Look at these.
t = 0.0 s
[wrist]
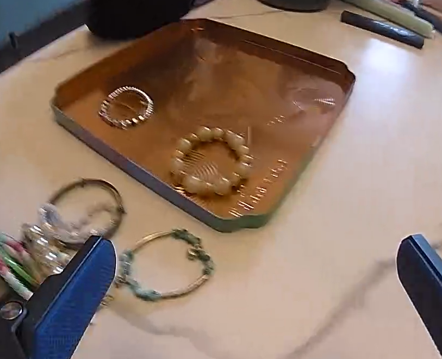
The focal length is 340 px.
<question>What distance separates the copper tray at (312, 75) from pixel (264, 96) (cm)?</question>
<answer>about 7.6 centimetres</answer>
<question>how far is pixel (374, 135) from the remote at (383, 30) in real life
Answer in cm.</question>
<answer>about 27.7 centimetres</answer>
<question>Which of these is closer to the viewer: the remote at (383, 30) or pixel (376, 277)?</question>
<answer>pixel (376, 277)</answer>
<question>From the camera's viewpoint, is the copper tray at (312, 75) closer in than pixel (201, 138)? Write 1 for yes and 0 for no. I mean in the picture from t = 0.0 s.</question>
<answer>0</answer>
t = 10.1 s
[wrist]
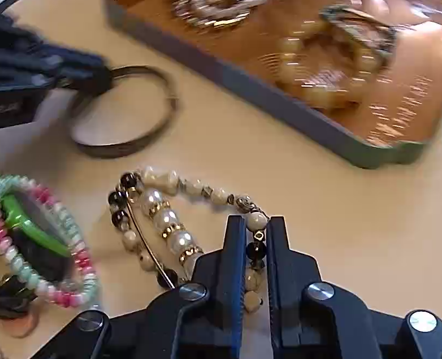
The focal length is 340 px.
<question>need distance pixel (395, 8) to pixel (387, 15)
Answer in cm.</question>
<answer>about 1.5 centimetres</answer>
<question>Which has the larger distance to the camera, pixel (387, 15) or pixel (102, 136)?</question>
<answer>pixel (387, 15)</answer>
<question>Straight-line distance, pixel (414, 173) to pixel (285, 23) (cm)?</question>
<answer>about 13.3 centimetres</answer>
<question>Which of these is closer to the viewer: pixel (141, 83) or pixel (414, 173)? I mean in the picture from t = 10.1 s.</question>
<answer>pixel (414, 173)</answer>
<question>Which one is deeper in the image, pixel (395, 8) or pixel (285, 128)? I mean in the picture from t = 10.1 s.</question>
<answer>pixel (395, 8)</answer>
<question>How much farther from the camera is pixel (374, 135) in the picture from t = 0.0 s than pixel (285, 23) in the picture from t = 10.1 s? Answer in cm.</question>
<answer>9.8 centimetres</answer>
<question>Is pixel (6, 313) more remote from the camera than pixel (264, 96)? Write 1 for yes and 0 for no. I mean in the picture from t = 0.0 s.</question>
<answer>0</answer>
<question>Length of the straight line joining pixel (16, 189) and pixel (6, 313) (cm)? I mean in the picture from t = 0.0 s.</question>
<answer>about 22.7 centimetres</answer>
